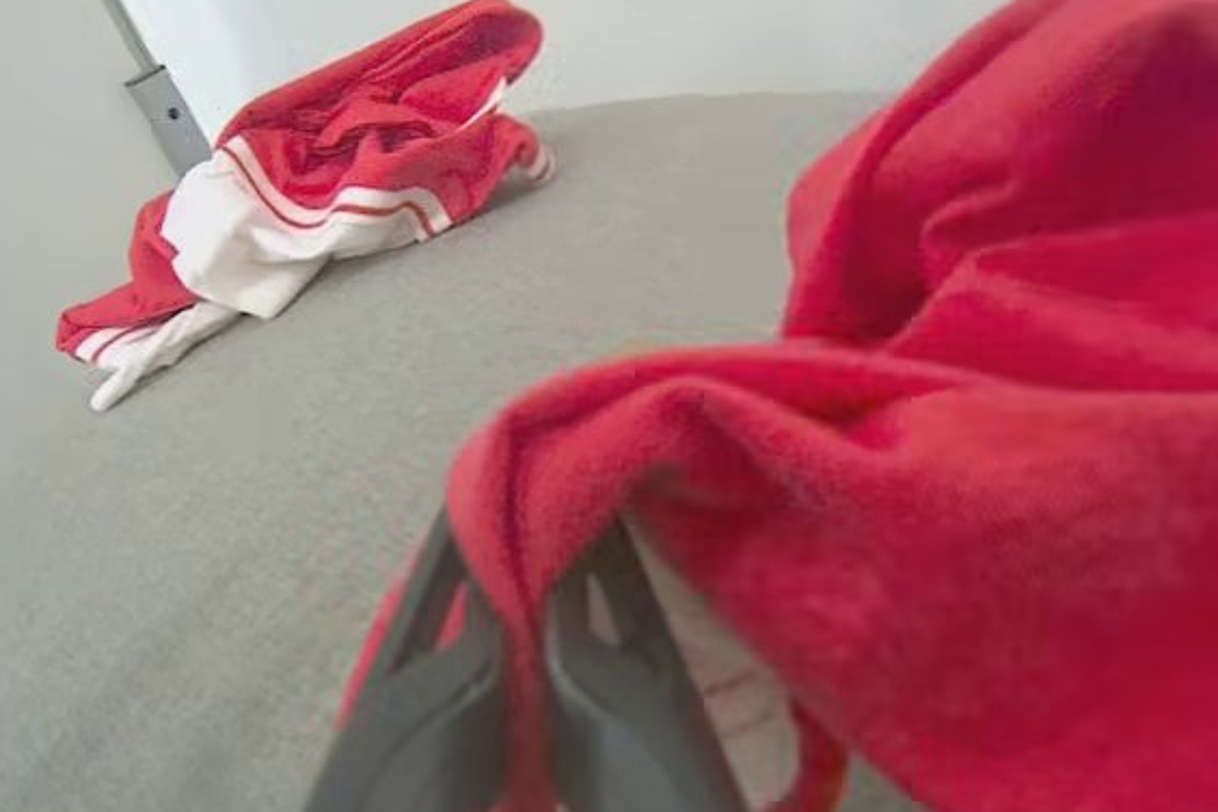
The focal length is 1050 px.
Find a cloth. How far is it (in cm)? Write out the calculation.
Position in the image: (368, 152)
Endpoints: (61, 316), (521, 74)
Size in pixels = √((521 - 61)² + (316 - 74)²) = 520 px
Physical size ≈ 24.7 cm
Distance = focal length × physical size / size in pixels = 1050 × 24.7 / 520 = 49.9 cm
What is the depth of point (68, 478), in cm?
42.8
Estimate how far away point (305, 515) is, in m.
0.325
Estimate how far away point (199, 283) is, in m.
0.454
